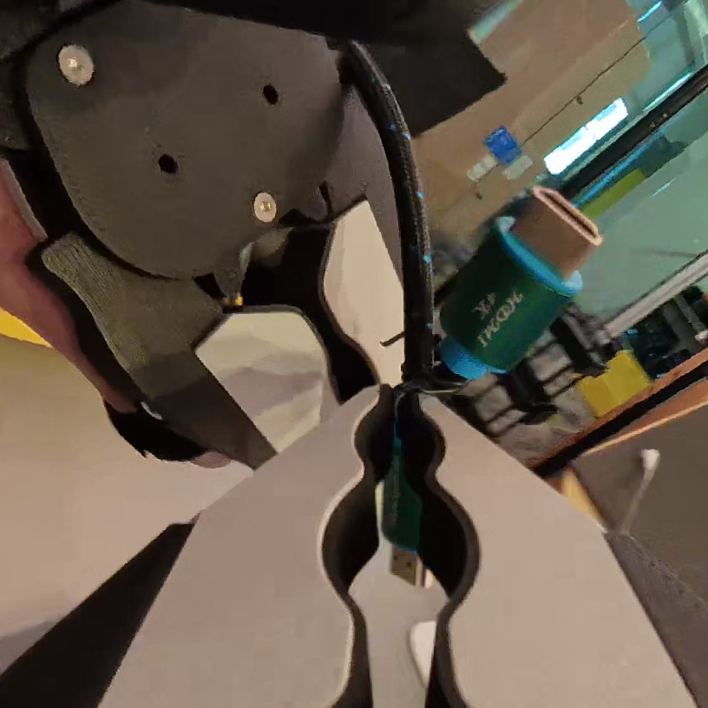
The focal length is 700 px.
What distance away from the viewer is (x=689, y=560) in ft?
1.543

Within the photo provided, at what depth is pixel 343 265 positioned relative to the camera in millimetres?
177

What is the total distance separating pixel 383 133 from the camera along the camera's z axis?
0.174 m

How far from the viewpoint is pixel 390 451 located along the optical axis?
0.127 m

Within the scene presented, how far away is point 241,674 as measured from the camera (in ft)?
0.232

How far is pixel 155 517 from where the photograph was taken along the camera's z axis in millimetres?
407

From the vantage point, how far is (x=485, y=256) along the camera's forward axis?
13.7cm

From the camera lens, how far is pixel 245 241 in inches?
6.07
